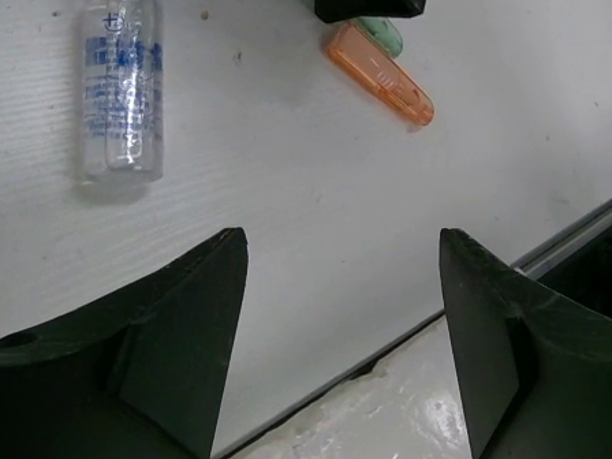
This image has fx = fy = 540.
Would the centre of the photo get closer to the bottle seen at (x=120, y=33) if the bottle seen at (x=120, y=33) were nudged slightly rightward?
yes
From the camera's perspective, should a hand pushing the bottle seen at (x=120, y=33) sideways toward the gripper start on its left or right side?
left
